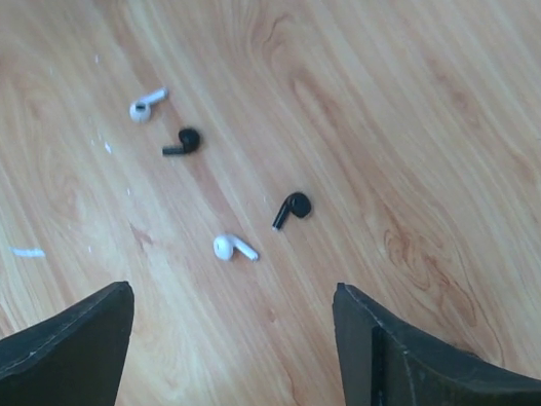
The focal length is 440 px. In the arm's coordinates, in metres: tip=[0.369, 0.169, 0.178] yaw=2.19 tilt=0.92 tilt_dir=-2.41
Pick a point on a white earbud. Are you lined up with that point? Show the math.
White earbud: at (226, 242)
Spot straight below the gripper: (272, 277)
Offset right in the picture ~ -0.032 m
Offset up in the picture ~ 0.025 m
Picture right, in the arm's axes = (cos(yaw), sin(yaw)) = (cos(2.19), sin(2.19)) = (-0.580, 0.814)
Picture up, in the arm's axes = (-sin(yaw), cos(yaw)) = (-0.814, -0.580)
Move = offset right * picture right + offset up * picture up = -0.032 * (-0.580, 0.814) + 0.025 * (-0.814, -0.580) = (-0.002, -0.041) m
Goal = tip + move = (0.369, 0.169) + (-0.002, -0.041) = (0.367, 0.128) m
Length of the move = sqrt((-0.002)**2 + (-0.041)**2) = 0.041 m
Lined up (within 0.02 m)? 0.041 >= 0.02, so no
